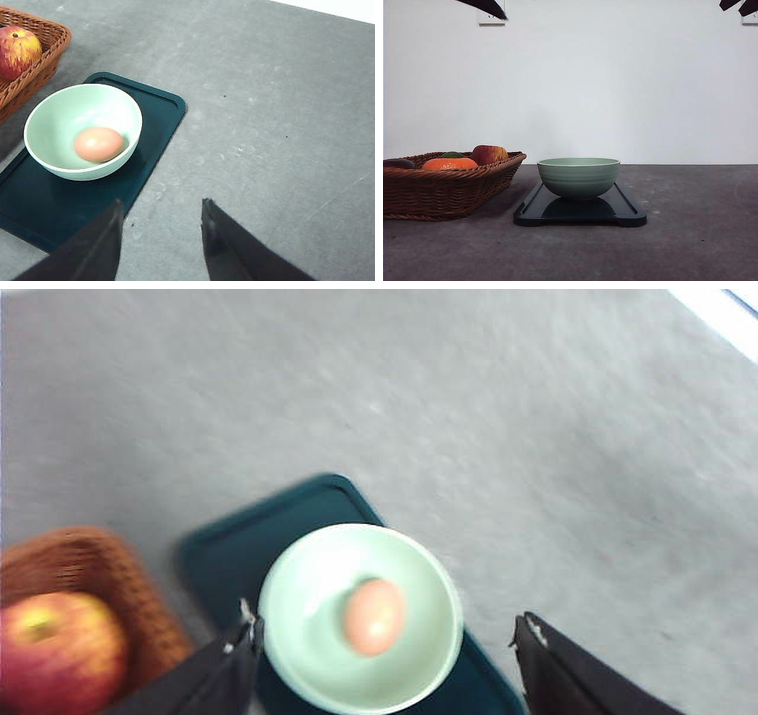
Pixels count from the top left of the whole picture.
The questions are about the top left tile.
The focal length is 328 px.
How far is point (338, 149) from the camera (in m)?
0.435
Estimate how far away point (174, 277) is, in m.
0.338
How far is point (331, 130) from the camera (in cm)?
45.4
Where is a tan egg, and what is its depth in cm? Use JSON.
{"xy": [98, 144], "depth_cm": 38.6}
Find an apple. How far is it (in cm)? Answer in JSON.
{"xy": [15, 49], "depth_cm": 45.0}
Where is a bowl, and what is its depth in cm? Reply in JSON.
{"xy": [61, 122], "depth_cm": 42.4}
